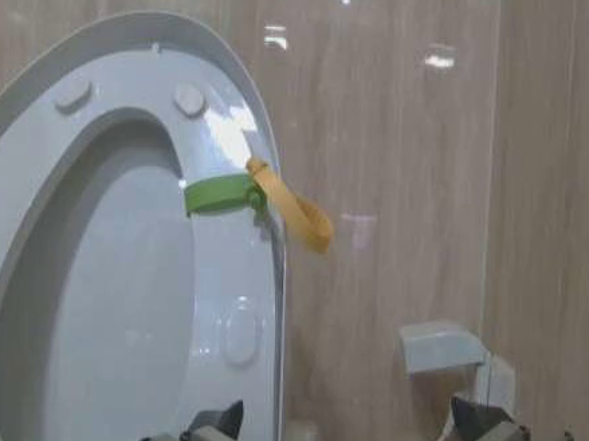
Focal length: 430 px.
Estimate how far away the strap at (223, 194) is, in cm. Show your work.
Physical size ≈ 8.1 cm
Opposite edges: (184, 192), (266, 197)
Size in the image = √((266 - 184)² + (197 - 192)²) = 82 px
Depth = focal length × physical size / size in the image = 430 × 8.1 / 82 = 42.5 cm
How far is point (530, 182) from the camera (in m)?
0.619
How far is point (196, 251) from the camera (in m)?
0.399
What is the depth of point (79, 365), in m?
0.454
